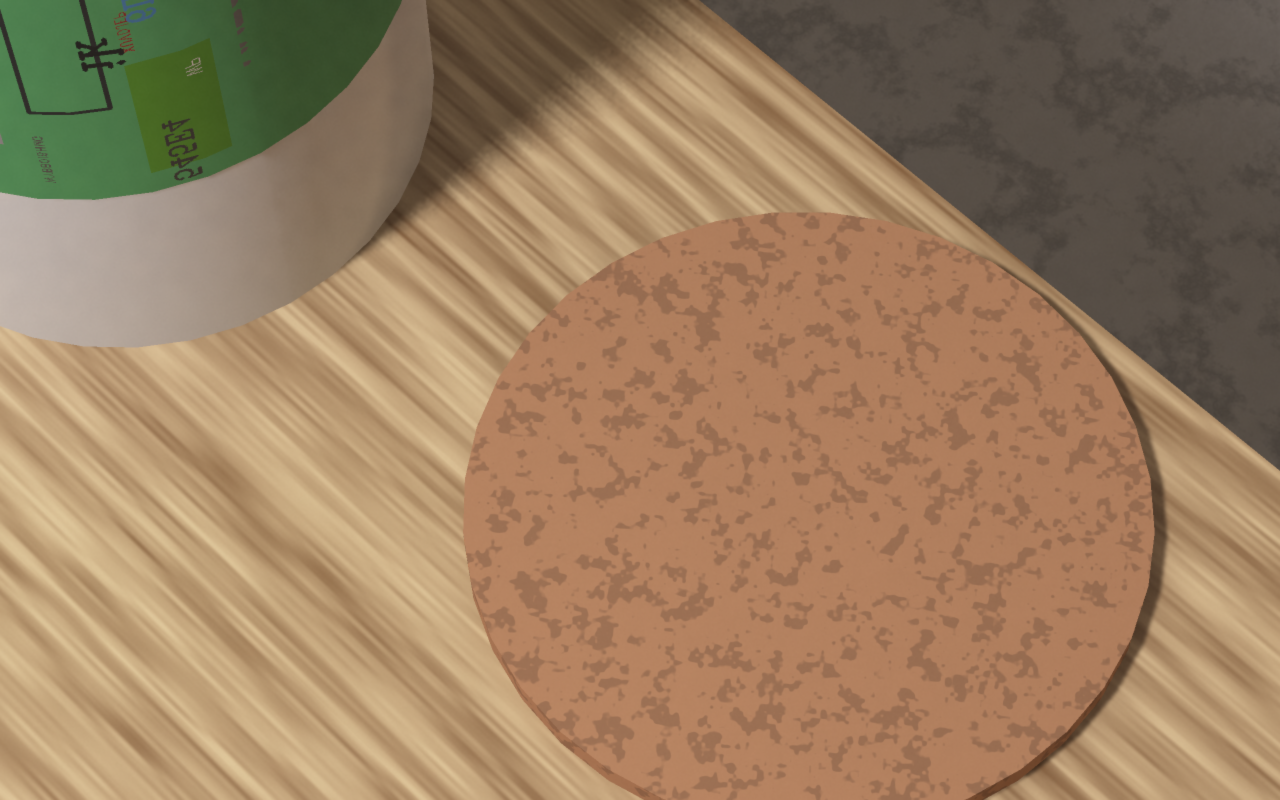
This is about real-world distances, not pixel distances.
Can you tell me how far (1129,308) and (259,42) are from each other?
45.93 inches

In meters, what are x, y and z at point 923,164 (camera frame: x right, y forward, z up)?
(0.137, 1.593, 0.114)

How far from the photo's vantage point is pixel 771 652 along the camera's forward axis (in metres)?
0.445

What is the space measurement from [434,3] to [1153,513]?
13.5 centimetres

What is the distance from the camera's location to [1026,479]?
17.99 inches

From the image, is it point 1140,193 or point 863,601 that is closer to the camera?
point 863,601

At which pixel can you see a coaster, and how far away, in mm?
(808,517), 454 mm

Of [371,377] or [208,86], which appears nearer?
[208,86]

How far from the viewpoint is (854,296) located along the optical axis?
471mm

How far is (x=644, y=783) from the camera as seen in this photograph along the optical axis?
0.436 meters

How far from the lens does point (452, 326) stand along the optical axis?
1.555 ft

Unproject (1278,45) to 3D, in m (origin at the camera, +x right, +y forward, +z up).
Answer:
(0.315, 1.625, 0.175)

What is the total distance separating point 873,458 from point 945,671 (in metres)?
0.033

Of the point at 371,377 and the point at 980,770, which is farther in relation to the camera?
the point at 371,377

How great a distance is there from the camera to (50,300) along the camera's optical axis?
462 mm

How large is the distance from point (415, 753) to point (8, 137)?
0.098 meters

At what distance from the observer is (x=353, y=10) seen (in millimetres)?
435

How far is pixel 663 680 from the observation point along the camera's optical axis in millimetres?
443
